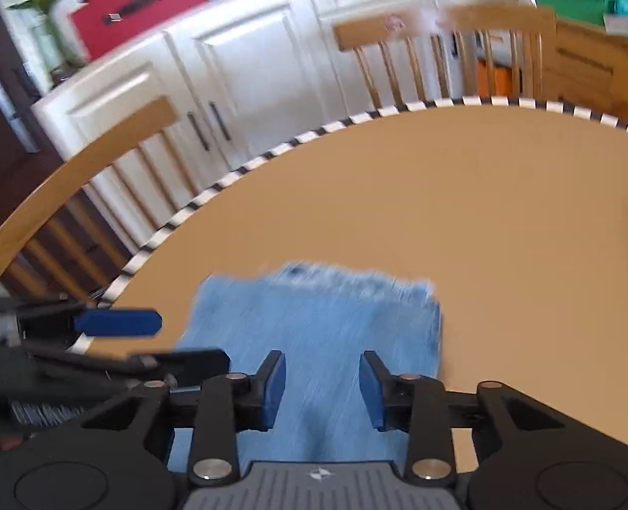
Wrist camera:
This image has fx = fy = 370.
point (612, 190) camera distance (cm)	30.6
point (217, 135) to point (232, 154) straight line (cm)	8.6
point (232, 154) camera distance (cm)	115.7
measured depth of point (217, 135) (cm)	110.3
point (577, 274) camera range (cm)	25.4
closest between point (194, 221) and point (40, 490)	point (40, 490)
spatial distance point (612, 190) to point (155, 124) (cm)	71.5
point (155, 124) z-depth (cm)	60.9
